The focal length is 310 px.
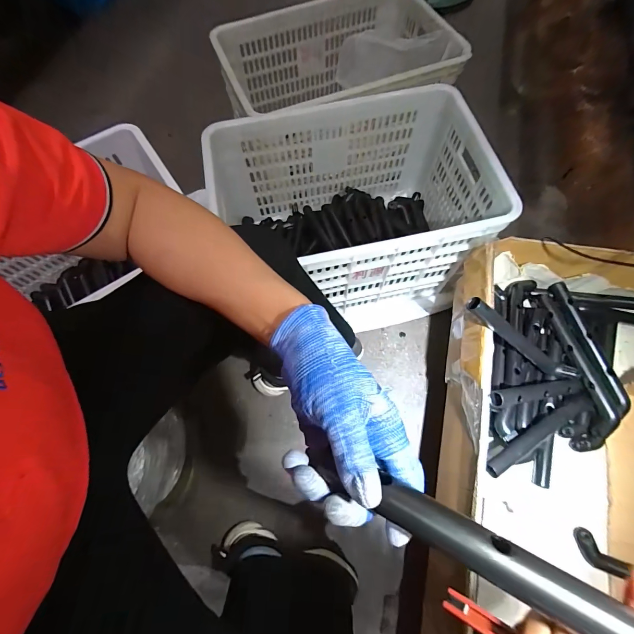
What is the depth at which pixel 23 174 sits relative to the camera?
0.192 meters

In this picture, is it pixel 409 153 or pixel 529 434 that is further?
pixel 409 153

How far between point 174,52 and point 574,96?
1.386m

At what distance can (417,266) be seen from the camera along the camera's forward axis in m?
0.653

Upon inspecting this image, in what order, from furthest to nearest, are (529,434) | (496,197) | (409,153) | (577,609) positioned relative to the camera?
(409,153) > (496,197) > (529,434) > (577,609)

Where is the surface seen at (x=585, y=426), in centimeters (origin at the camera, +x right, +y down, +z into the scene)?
(44.3, 18.0, 52.0)

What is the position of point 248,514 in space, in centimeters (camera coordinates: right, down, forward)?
(-14.4, 41.7, 66.5)

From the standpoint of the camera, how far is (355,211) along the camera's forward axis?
0.769 meters

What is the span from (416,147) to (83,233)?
2.597ft

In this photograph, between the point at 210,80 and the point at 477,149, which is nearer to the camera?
the point at 477,149

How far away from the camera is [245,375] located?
30.41 inches

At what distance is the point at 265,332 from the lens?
24.1 cm

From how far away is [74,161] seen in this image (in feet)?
0.748

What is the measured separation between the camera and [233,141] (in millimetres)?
685

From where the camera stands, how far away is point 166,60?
3.307 feet

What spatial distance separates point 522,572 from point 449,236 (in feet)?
1.631

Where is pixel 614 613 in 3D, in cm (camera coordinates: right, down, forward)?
(13.8, 13.8, 14.6)

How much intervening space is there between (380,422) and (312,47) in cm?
110.4

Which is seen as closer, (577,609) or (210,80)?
(577,609)

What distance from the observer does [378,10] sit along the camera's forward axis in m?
0.869

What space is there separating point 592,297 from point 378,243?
42.4 cm

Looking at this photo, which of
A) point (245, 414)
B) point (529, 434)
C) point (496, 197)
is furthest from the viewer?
point (245, 414)

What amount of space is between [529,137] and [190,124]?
126.7cm
